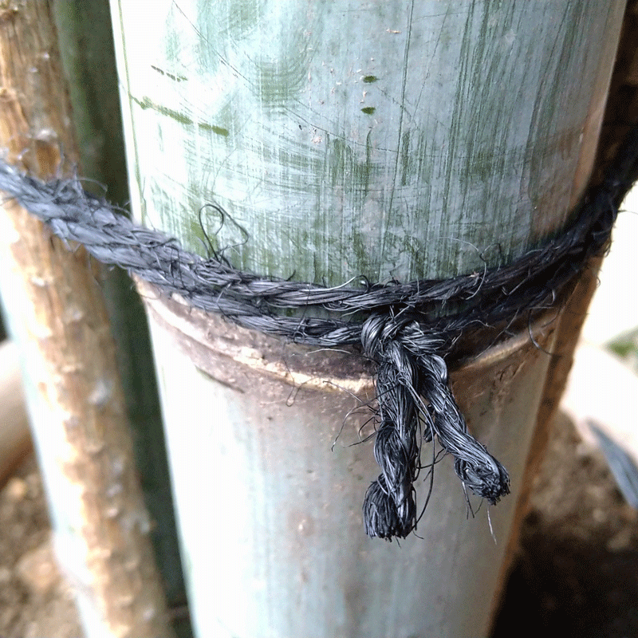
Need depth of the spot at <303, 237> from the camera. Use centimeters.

Roughly 23.1 centimeters from the viewpoint.

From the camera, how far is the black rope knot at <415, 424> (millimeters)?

Approximately 230 millimeters.

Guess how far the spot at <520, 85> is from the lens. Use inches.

The spot at <520, 85> sits about 8.5 inches away.

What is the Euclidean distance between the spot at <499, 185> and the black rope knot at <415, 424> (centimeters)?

Around 5.2 centimeters.

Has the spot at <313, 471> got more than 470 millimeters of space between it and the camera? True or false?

False

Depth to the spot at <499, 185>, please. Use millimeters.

Looks like 227 millimeters.

